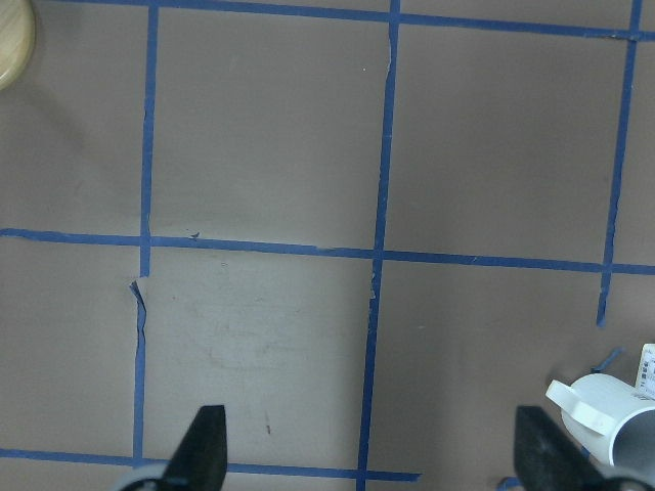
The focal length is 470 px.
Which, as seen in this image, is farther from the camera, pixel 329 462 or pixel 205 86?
pixel 329 462

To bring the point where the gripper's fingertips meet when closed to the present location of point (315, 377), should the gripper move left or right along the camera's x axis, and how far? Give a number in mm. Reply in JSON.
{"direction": "left", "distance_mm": 29}

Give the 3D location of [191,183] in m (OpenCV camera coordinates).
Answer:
(-0.143, -0.063, 0.484)

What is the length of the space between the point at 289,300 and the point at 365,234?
0.10 meters

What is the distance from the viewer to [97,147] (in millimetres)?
480

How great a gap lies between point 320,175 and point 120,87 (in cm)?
22.0

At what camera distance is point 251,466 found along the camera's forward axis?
509mm

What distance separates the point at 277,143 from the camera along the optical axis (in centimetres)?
48.2

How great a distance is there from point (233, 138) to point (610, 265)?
413 millimetres

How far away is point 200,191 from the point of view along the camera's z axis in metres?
0.48

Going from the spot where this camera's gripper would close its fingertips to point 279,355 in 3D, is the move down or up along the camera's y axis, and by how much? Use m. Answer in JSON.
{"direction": "down", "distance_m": 0.058}

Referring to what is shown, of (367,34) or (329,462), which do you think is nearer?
(367,34)

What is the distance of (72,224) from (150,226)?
8.1 centimetres

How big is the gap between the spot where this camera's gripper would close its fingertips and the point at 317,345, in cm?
34.3

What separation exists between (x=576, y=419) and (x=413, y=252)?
214mm

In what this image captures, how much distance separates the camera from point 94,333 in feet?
1.62

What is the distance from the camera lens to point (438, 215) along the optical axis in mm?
490

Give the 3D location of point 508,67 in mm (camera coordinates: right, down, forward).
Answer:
(178, -180, 478)

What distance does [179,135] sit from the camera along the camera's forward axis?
0.48 metres

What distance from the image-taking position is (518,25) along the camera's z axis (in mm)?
475

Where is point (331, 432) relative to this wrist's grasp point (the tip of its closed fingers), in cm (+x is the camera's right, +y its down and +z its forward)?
(-1.3, 14.2, 34.6)

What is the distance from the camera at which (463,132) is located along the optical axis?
0.48 m

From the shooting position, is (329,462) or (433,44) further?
(329,462)

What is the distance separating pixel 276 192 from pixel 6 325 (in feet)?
1.04

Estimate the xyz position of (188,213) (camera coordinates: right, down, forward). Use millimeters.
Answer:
(-147, -32, 486)
